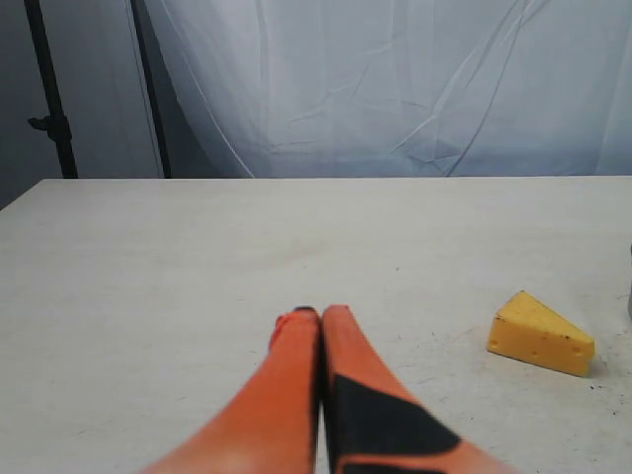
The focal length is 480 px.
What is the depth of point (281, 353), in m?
0.092
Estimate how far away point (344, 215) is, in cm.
57.7
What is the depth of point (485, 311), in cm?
42.2
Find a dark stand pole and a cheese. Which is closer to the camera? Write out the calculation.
Dark stand pole: pixel (49, 99), depth ≈ 71.2 cm
Cheese: pixel (540, 335), depth ≈ 35.6 cm
Compare the depths: 35.6 < 71.2
Answer: cheese
